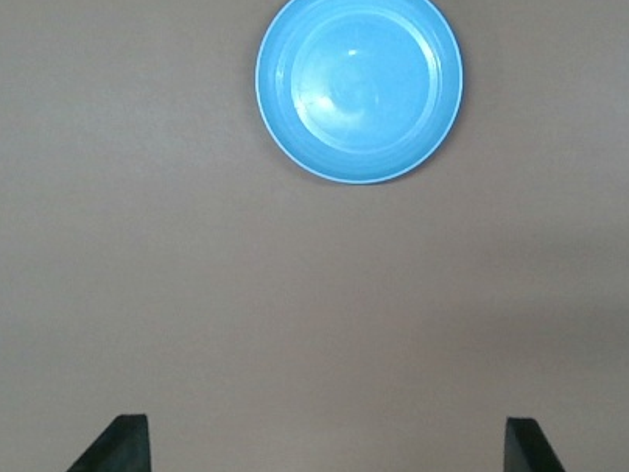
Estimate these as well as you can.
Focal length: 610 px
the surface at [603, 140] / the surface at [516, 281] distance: 16.6 centimeters
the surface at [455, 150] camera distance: 59.6 centimeters
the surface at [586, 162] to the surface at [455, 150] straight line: 13.2 centimeters
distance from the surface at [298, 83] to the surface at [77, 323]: 34.2 centimeters
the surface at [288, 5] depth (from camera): 57.8 centimeters
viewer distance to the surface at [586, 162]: 58.3 centimeters
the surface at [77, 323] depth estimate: 65.9 centimeters
